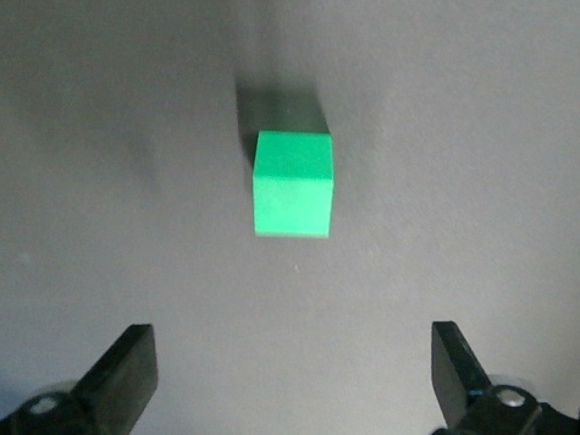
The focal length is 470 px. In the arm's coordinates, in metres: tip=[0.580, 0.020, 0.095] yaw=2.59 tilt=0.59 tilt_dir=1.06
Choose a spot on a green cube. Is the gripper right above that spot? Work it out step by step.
Green cube: at (292, 166)
Going straight down, the gripper lands at: (296, 221)
Gap right in the image ≈ 0.000 m
Gap up in the image ≈ 0.025 m
Image right, in the arm's axes = (cos(yaw), sin(yaw)) = (cos(2.59), sin(2.59)) = (-0.852, 0.524)
Image up, in the arm's axes = (-sin(yaw), cos(yaw)) = (-0.524, -0.852)
Move = gap right · image right + gap up · image up = 0.000 · (-0.852, 0.524) + 0.025 · (-0.524, -0.852) = (-0.013, -0.021) m
New position = tip + move = (0.580, 0.020) + (-0.013, -0.021) = (0.567, -0.001) m
Distance to move = √((-0.013)² + (-0.021)²) = 0.025 m
Lined up (within 0.02 m)? 0.025 ≥ 0.02, so no
